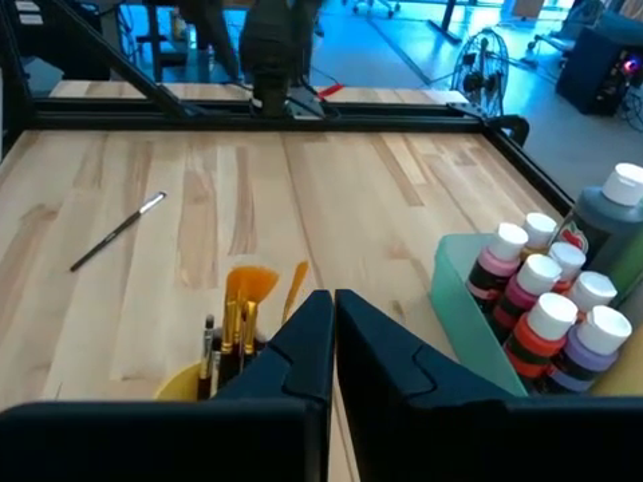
Of pixel (356,201) and pixel (198,269), the camera is farther from pixel (356,201).
Looking through the camera, pixel (109,87) is about seventy centimetres away.
From the look of it, pixel (414,268) is forty-seven centimetres from the camera.
In this image, the depth of pixel (472,194) is roughly sixty centimetres.
Relative to the camera, pixel (26,129) sits at a depth of fifty-nine centimetres.
Pixel (75,315) sits thirty-seven centimetres from the camera.
